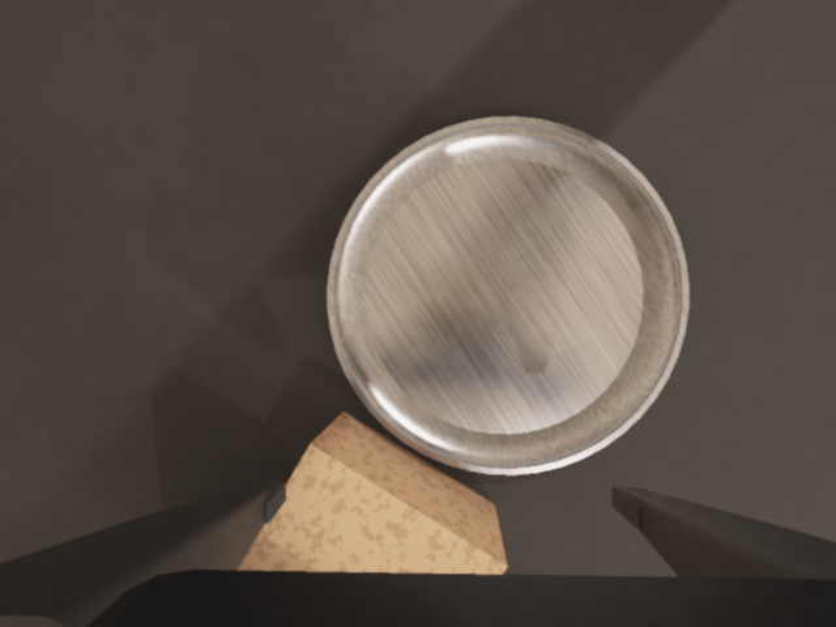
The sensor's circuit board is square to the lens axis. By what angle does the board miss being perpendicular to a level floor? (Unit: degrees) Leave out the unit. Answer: 86
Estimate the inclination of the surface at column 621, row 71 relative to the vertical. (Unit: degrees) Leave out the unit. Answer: 90
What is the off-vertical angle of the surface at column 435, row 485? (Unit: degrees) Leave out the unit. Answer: 0
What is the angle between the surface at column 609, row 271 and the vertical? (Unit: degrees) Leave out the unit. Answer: 90
